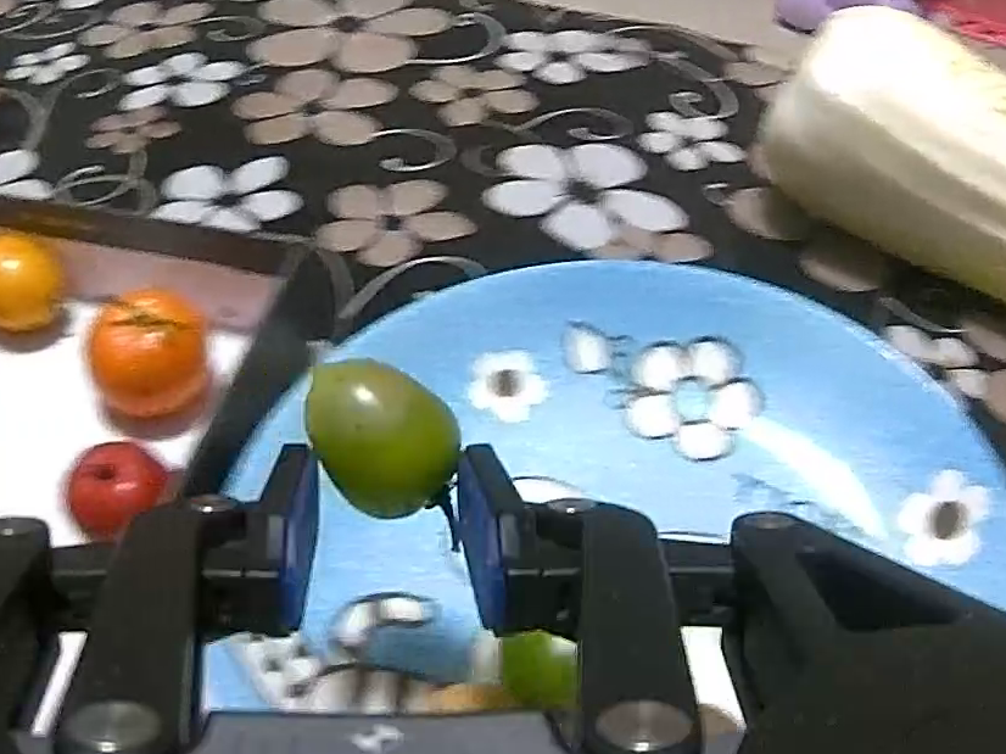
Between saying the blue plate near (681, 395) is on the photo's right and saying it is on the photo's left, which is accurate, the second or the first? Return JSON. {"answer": "the first"}
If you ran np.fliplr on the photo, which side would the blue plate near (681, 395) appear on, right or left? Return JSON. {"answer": "left"}
